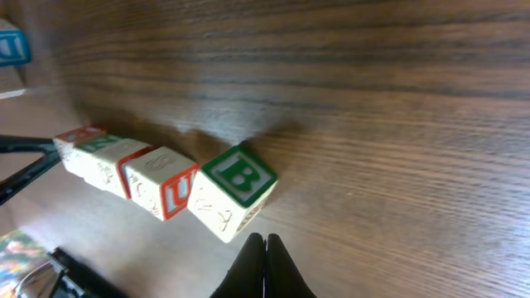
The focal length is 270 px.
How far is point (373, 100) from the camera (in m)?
0.096
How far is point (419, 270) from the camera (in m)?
0.113
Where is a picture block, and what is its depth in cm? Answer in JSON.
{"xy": [234, 183], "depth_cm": 12.3}
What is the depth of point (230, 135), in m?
0.144
